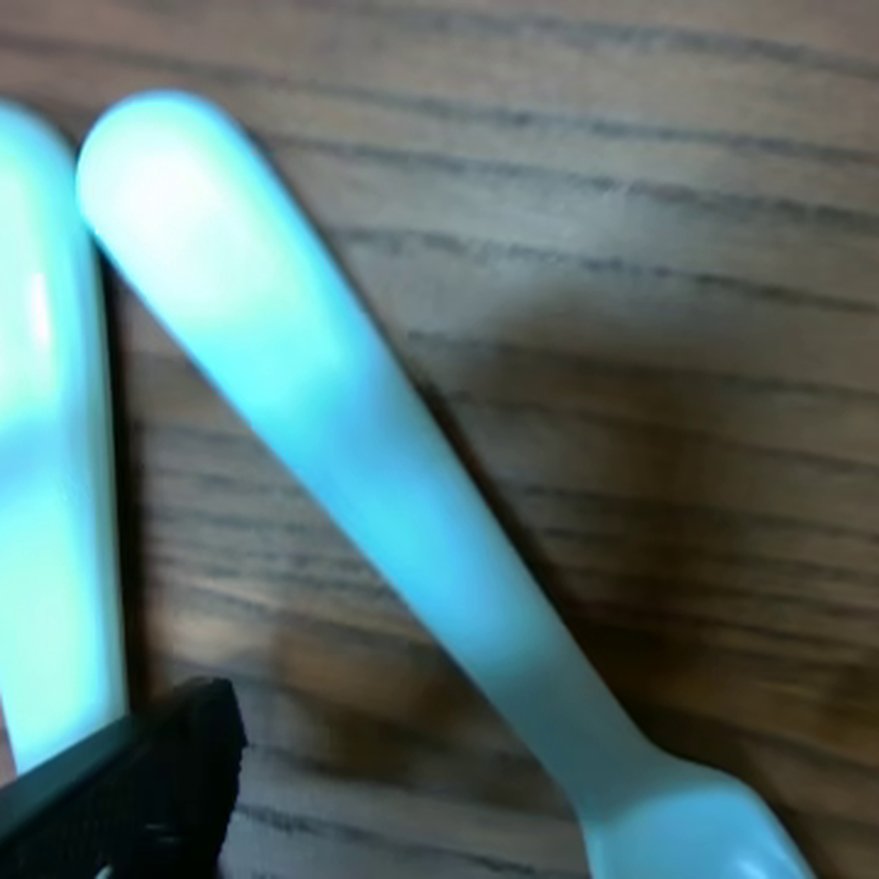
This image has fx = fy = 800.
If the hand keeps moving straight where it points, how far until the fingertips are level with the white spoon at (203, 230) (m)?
0.024 metres in the pointing direction.
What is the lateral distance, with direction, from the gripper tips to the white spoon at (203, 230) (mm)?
Around 42 millimetres to the left.
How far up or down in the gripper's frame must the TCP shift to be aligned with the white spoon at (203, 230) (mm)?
The gripper should go 54 millimetres up.
